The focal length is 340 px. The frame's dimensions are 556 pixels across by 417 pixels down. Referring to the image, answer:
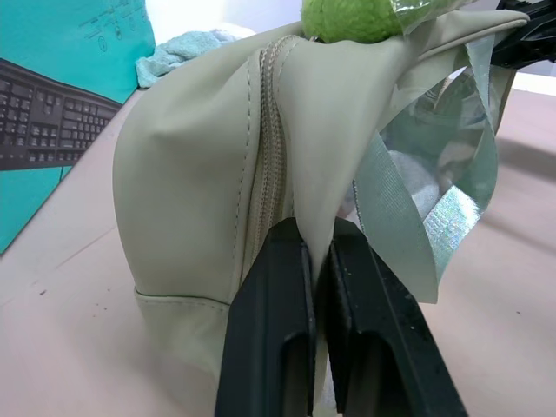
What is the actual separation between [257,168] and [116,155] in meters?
0.045

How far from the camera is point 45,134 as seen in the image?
0.301 metres

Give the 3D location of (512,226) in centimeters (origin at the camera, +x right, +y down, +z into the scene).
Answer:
(18.3, 1.5, 26.5)

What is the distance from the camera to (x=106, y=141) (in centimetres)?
38.1

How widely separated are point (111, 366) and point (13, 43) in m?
0.265

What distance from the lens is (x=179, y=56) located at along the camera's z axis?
536mm

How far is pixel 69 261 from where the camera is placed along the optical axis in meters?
0.248

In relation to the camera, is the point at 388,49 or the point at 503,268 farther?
the point at 503,268

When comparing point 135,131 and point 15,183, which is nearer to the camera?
point 135,131

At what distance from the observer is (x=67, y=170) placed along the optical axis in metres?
0.328

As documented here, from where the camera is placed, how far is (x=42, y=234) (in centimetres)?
26.9

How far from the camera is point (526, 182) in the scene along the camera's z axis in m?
0.312

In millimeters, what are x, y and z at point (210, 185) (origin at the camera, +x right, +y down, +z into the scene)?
(-20, -7, 102)

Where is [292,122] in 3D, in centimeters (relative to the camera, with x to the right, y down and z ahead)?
(0.3, -2.2, 8.7)

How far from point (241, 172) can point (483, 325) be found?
184mm

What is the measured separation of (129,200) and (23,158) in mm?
236

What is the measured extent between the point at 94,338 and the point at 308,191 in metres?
0.186

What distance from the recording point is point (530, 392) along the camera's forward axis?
0.559ft

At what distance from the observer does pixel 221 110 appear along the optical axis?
9.4 cm

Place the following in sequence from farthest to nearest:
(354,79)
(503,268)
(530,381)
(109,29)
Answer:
(109,29)
(503,268)
(530,381)
(354,79)

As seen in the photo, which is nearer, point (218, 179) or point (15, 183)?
point (218, 179)

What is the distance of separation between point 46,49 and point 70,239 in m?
0.182

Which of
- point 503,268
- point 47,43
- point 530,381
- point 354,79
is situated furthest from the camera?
point 47,43
